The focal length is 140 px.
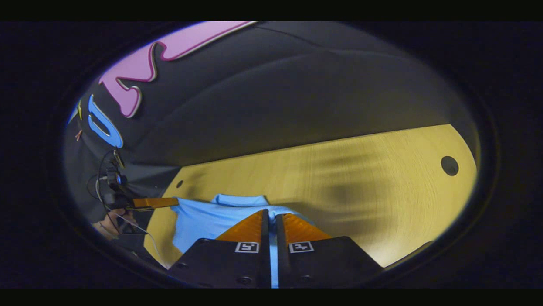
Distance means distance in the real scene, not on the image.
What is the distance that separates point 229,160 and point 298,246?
0.441 m

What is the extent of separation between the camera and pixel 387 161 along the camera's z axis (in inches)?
8.42

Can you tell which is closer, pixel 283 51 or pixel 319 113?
pixel 283 51

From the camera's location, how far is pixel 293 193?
0.891 ft

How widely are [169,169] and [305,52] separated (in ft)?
2.744

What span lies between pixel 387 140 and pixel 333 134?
0.145 metres

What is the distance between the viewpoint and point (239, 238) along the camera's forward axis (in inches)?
3.19

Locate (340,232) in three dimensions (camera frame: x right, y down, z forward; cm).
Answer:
(11.1, 14.3, 17.0)

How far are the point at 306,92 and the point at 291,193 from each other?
8.65 inches

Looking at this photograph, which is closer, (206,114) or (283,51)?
(283,51)

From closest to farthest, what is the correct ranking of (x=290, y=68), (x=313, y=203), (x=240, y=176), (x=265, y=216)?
(x=265, y=216) < (x=290, y=68) < (x=313, y=203) < (x=240, y=176)

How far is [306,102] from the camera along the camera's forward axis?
231mm

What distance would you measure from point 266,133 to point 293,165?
0.108m

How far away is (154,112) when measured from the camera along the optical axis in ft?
0.781

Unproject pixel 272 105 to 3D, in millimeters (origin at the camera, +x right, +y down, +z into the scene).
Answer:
(1, -100, 244)

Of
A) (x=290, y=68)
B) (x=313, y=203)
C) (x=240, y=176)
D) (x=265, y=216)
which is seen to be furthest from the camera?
(x=240, y=176)

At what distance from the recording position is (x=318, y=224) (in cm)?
19.8

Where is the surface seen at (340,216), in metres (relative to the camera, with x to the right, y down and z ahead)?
(0.117, 0.120, 0.191)

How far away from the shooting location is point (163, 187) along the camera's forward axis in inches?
24.72

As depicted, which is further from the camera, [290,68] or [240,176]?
[240,176]

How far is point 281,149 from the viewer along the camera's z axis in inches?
15.42

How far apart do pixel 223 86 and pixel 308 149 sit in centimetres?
25.8

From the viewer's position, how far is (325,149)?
0.322 m
